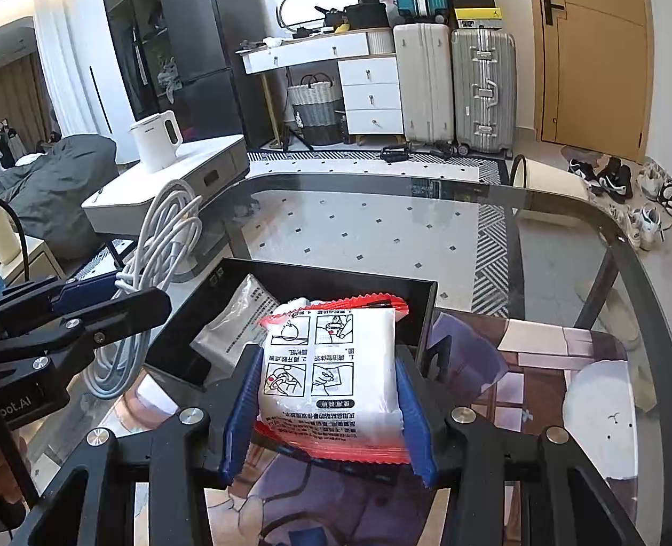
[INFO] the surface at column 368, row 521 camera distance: 0.160 meters
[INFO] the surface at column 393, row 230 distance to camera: 0.437 meters
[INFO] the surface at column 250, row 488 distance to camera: 0.184 meters
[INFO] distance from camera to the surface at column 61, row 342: 0.092 meters
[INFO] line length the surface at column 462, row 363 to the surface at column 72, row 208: 1.830 meters
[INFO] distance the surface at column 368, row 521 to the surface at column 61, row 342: 0.193 meters
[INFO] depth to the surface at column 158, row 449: 0.062 meters
